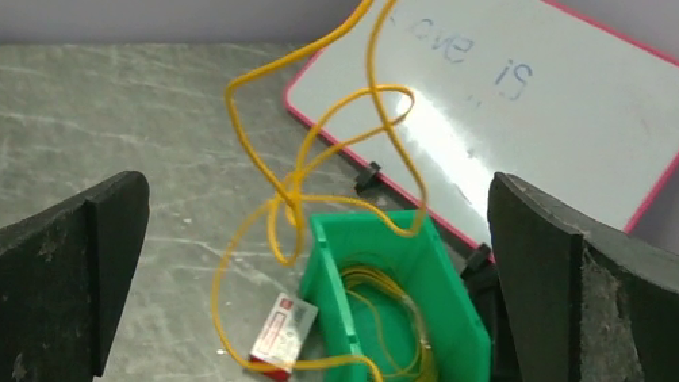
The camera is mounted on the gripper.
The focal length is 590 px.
- With respect to the gripper, is the small red-and-white box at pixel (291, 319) located on the left or on the right?
- Left, no doubt.
- Does the TCP fall short of the small red-and-white box after 0.2 m along its heading?
- Nope
